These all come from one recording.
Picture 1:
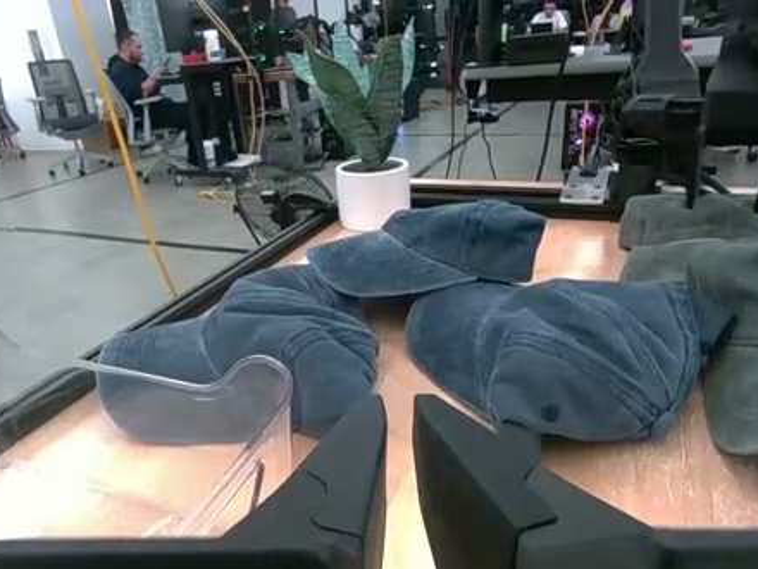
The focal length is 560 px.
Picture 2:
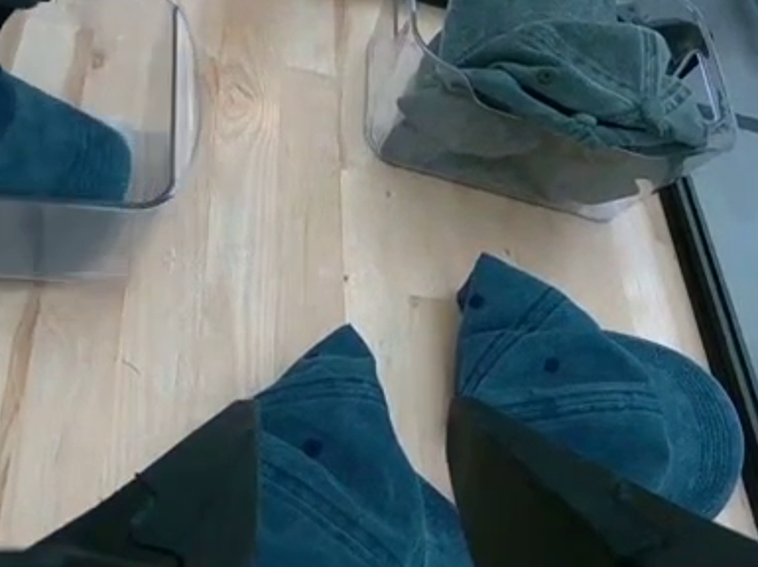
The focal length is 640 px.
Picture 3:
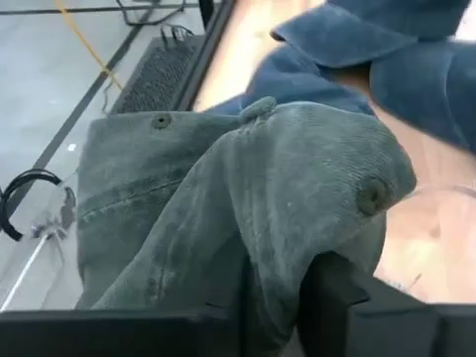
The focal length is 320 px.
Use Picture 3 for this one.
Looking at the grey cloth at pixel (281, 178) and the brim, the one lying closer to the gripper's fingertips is the grey cloth.
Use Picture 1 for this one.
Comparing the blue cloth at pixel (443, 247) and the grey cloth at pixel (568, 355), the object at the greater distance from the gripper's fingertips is the blue cloth.
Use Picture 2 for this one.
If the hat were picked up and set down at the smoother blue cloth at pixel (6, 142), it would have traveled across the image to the left.
